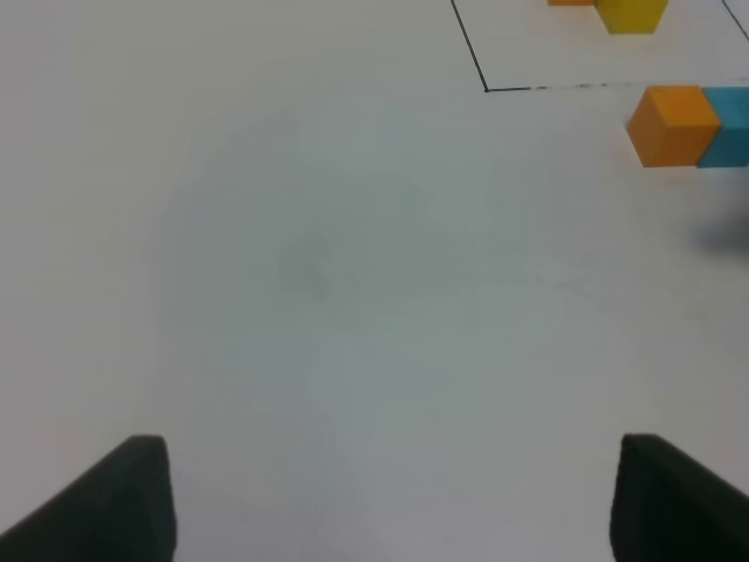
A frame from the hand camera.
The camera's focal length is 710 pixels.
**Question:** If the gripper were to line up with the sky blue cube @ column 727, row 128, would it shift left or right?
**Answer:** right

**Question:** What's the z-distance of the sky blue cube @ column 727, row 128 from the camera? Answer in meters.
**Answer:** 0.468 m

